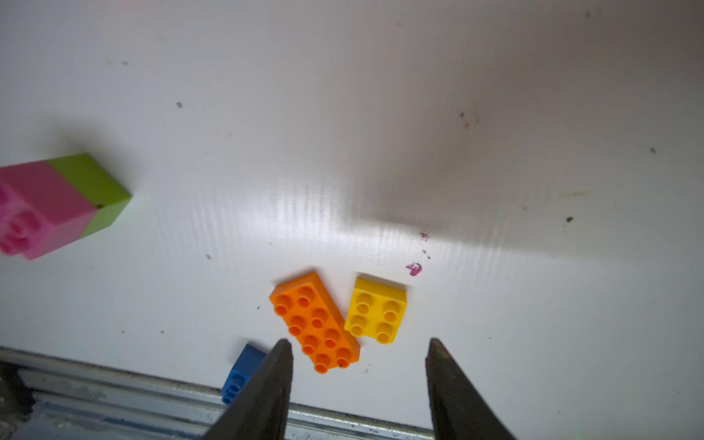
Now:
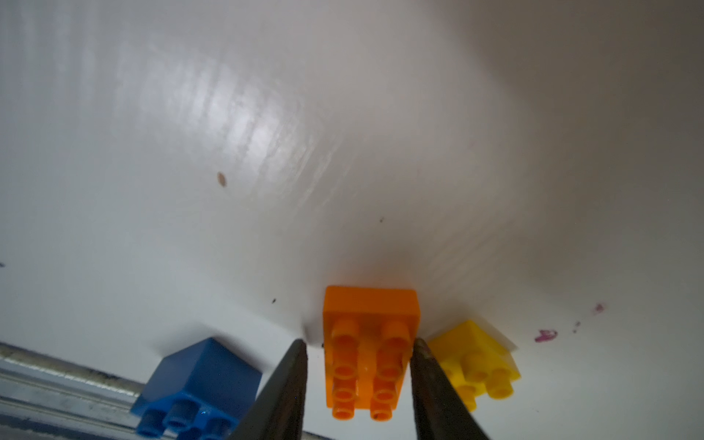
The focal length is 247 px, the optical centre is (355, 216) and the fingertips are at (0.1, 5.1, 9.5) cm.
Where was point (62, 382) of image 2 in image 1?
[183, 395]
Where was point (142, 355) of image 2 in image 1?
[223, 366]
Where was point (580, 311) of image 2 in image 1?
[416, 242]
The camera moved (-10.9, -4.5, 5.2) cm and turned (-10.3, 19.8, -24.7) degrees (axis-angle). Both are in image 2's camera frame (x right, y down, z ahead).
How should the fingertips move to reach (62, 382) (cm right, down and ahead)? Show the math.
In image 1: (183, 395)
Lens distortion: small, but non-square pixels can throw off triangulation
Depth by eye ≈ 11.6 cm
Right of the camera ≈ -13.8 cm
Down from the camera ≈ 7.3 cm
Offset = (right, down, depth) - fingertips = (-13.8, 7.3, 11.6) - (0.1, 5.1, 9.5) = (-13.9, 2.2, 2.1) cm
Between the fingers? no
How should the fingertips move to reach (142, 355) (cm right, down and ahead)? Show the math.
In image 1: (223, 366)
Lens distortion: small, but non-square pixels can throw off triangulation
Depth by eye ≈ 11.0 cm
Right of the camera ≈ -9.5 cm
Down from the camera ≈ 5.8 cm
Offset = (right, down, depth) - fingertips = (-9.5, 5.8, 11.0) - (0.1, 5.1, 9.5) = (-9.6, 0.7, 1.5) cm
Between the fingers? no
